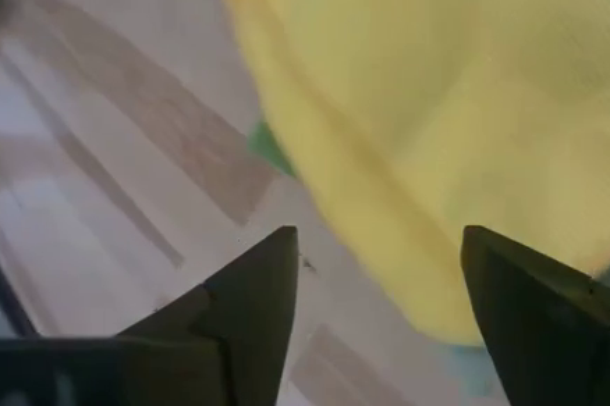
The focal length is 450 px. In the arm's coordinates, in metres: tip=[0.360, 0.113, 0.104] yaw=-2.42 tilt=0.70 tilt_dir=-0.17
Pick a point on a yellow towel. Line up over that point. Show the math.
Yellow towel: pixel (475, 120)
Going straight down, the gripper lands at: (451, 239)
Error right in the picture ≈ 0.011 m
Error up in the picture ≈ 0.045 m
Picture right, in the arm's axes = (cos(yaw), sin(yaw)) = (cos(-2.42), sin(-2.42)) = (-0.751, -0.661)
Picture up, in the arm's axes = (-sin(yaw), cos(yaw)) = (0.661, -0.751)
Move = error right * picture right + error up * picture up = 0.011 * (-0.751, -0.661) + 0.045 * (0.661, -0.751) = (0.021, -0.041) m
Goal = tip + move = (0.360, 0.113) + (0.021, -0.041) = (0.381, 0.072) m
Length of the move = sqrt(0.021^2 + (-0.041)^2) = 0.046 m
Lined up to begin with (within 0.02 m)? 0.046 >= 0.02, so no
